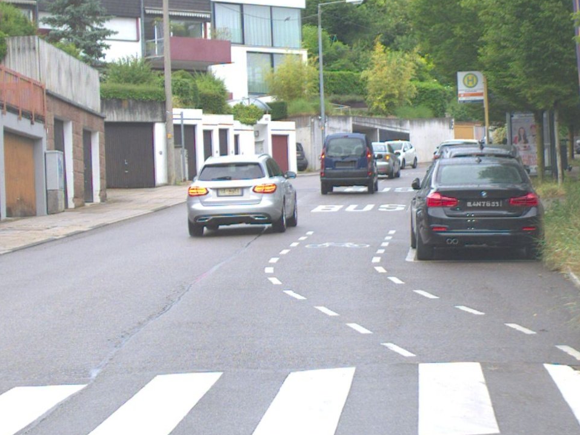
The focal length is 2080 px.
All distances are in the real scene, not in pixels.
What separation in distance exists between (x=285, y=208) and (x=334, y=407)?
22768 mm

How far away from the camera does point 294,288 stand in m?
24.7

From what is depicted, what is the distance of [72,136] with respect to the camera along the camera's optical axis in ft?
173

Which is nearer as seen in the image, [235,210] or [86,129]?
[235,210]

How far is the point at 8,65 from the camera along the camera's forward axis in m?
45.7

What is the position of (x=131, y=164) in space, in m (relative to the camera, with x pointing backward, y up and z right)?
(-73.05, 1.85, -5.58)

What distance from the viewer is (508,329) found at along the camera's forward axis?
64.7ft

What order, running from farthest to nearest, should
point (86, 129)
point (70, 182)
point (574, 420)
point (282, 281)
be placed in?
1. point (86, 129)
2. point (70, 182)
3. point (282, 281)
4. point (574, 420)

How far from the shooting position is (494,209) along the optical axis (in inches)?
1120

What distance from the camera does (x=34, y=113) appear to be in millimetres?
48284

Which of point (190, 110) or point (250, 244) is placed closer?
point (250, 244)

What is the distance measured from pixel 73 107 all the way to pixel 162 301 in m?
30.3

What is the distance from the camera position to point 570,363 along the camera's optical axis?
17.1 metres

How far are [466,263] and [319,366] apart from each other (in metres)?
12.0

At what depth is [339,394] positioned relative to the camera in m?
14.8

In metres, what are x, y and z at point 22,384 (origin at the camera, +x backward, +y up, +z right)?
(-16.25, -1.30, -2.10)

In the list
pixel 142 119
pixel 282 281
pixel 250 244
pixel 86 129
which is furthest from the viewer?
pixel 142 119

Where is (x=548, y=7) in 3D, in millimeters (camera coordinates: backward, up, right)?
(-30636, 3076, 3815)

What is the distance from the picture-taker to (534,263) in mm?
28587

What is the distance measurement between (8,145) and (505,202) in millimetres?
19154

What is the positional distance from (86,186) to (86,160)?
2.32ft

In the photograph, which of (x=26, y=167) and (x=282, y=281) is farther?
(x=26, y=167)

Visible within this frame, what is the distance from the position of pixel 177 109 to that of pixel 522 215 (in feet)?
151
